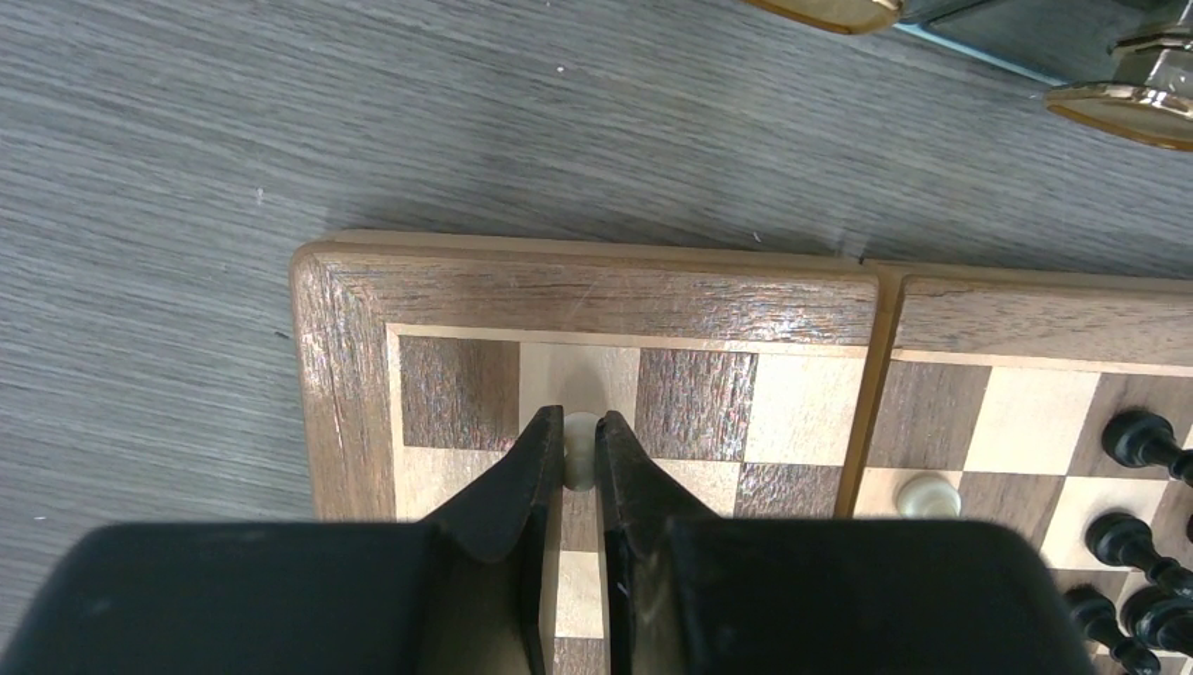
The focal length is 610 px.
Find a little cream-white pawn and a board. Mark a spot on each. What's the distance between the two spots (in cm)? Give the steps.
Little cream-white pawn: pixel (581, 421), depth ≈ 12.9 cm
Board: pixel (462, 331), depth ≈ 15.0 cm
Offset across the image ≈ 3.5 cm
Depth offset = 15.0 - 12.9 = 2.1 cm
Total distance = sqrt(offset across the image^2 + depth offset^2) = sqrt(3.5^2 + 2.1^2) = 4.1 cm
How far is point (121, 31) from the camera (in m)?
0.151
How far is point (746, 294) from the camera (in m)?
0.147
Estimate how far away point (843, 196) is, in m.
0.168
